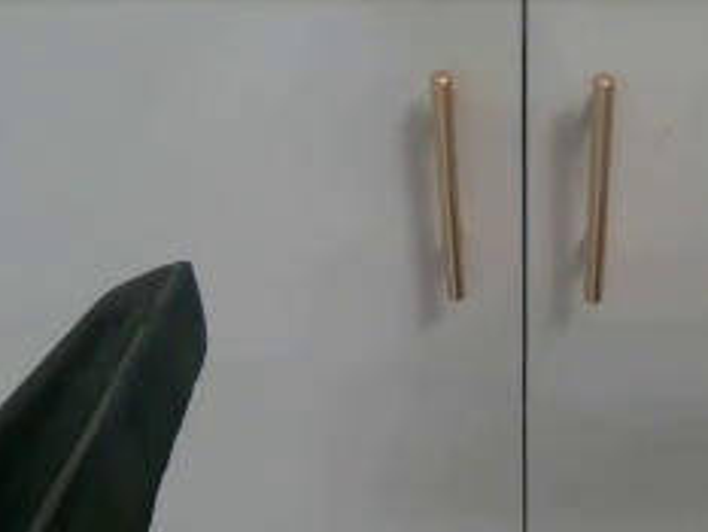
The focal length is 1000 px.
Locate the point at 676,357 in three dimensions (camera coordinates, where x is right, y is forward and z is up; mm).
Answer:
(215, 639, -61)

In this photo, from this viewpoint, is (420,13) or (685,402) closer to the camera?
(420,13)

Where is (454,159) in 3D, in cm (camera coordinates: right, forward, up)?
(5.4, 52.9, 5.5)

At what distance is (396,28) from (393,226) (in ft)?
0.417

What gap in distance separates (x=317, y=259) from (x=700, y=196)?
0.235m

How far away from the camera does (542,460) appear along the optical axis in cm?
72.4

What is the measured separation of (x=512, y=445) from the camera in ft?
2.356

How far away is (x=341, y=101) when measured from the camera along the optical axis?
0.550 m

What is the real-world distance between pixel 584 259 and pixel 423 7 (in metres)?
0.170

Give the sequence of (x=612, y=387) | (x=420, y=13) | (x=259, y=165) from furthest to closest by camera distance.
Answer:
1. (x=612, y=387)
2. (x=259, y=165)
3. (x=420, y=13)

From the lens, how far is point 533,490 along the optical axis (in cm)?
75.0

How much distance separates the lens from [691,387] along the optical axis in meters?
0.656

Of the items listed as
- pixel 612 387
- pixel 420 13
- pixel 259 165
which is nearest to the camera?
pixel 420 13

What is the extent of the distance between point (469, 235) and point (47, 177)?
0.816 feet

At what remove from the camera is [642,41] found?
502 millimetres

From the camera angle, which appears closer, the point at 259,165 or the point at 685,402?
the point at 259,165

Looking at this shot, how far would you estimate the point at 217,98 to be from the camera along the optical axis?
56.1 cm

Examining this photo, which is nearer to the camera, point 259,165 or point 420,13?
point 420,13

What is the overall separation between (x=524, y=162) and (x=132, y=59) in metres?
0.217

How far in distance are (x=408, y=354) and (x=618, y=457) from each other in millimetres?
184

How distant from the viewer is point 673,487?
729 mm

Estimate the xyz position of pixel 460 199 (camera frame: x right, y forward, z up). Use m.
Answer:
(0.063, 0.581, 0.038)

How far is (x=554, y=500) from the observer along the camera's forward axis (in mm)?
753
